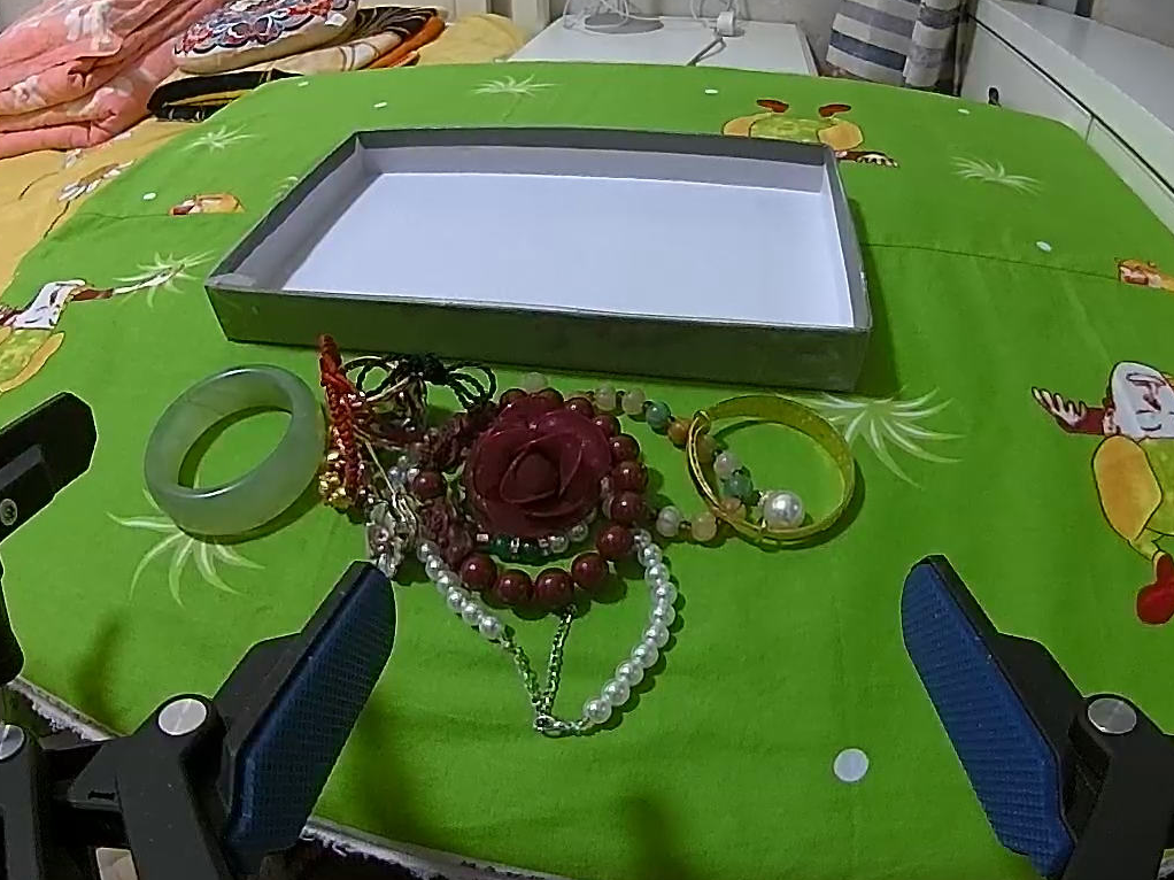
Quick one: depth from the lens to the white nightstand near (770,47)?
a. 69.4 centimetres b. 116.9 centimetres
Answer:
b
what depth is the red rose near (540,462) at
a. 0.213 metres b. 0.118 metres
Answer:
a
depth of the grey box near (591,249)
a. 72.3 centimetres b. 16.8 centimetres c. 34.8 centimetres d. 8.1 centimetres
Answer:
c
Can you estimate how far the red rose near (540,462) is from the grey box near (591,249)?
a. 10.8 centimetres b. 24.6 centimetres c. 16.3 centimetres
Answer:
c
